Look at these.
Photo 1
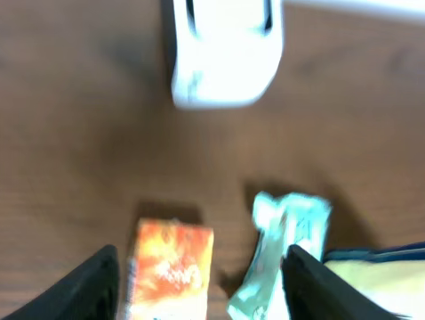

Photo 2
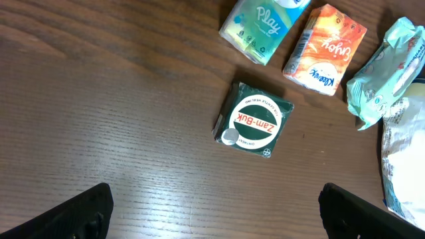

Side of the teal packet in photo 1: right.
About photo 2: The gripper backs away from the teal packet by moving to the left.
